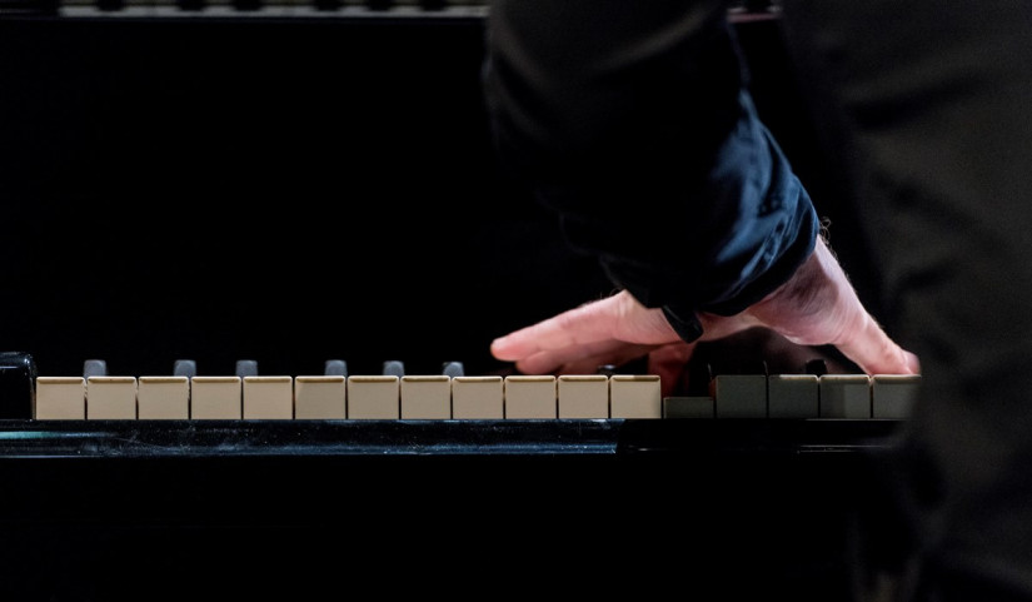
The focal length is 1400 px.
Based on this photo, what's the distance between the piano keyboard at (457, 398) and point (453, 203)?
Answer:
The actual distance between the piano keyboard at (457, 398) and point (453, 203) is close to 154 mm.
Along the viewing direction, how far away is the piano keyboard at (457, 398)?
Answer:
The z-distance from the camera to the piano keyboard at (457, 398) is 626 mm.
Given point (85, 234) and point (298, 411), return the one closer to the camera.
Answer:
Weighing point (85, 234) against point (298, 411) for camera distance, the nearer is point (298, 411).
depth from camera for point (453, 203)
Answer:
From the viewpoint of this photo, point (453, 203) is 746 mm away.
